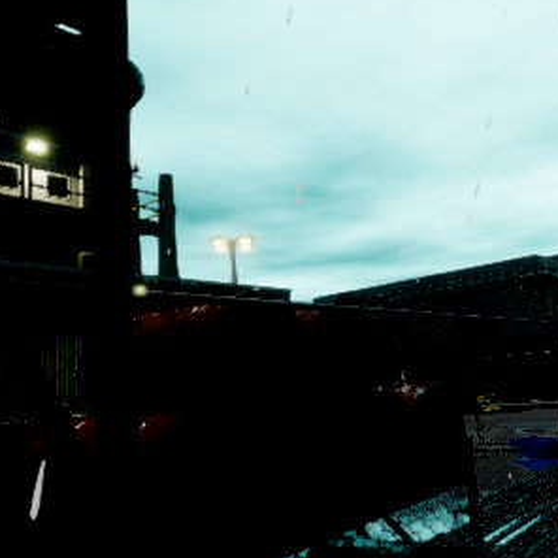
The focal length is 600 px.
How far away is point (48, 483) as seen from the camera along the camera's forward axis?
9.22ft

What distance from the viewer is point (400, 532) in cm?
439

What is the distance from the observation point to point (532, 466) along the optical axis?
613 inches

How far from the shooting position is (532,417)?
32.1 m

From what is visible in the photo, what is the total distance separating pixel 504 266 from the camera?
44357 millimetres

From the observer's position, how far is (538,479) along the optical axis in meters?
13.6

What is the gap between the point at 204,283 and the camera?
1323cm

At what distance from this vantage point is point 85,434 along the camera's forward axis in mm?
2861

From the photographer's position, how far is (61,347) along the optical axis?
1107cm
